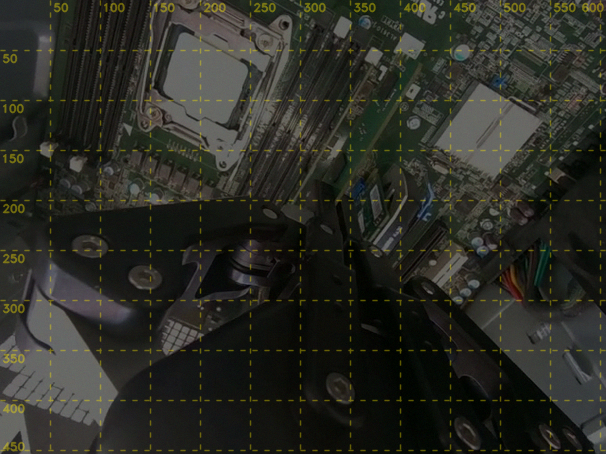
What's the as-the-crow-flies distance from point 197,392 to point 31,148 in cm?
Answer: About 26.5 centimetres, straight-line.
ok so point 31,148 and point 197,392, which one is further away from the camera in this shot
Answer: Probably point 31,148.
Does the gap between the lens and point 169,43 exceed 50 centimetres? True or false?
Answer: false
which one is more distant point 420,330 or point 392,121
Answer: It's point 392,121.
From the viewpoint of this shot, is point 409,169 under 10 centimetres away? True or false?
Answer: false
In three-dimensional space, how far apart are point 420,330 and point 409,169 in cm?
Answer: Somewhere around 16.7 centimetres.
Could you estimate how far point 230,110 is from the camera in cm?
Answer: Approximately 22.6 centimetres.
